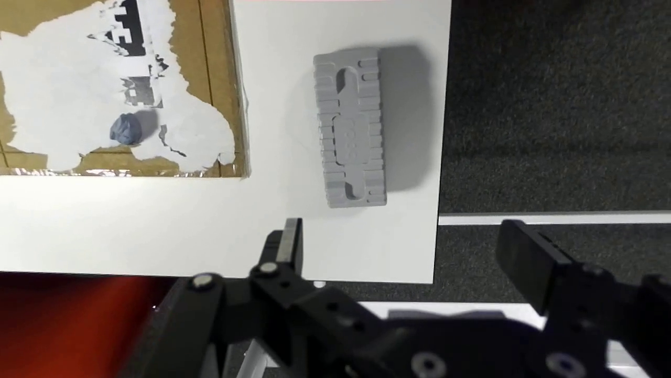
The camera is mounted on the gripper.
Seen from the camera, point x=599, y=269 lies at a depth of 12.1 centimetres.
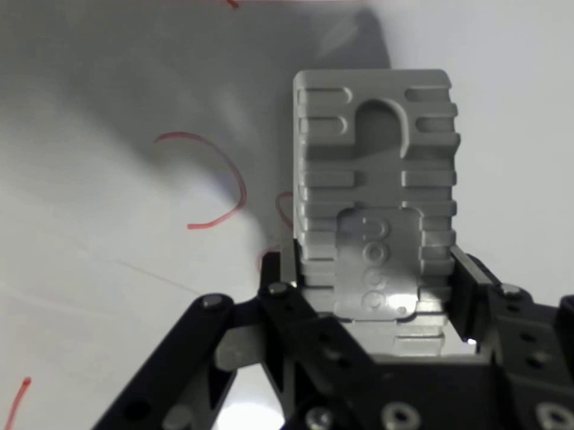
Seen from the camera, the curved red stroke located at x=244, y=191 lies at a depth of 18.2 centimetres.
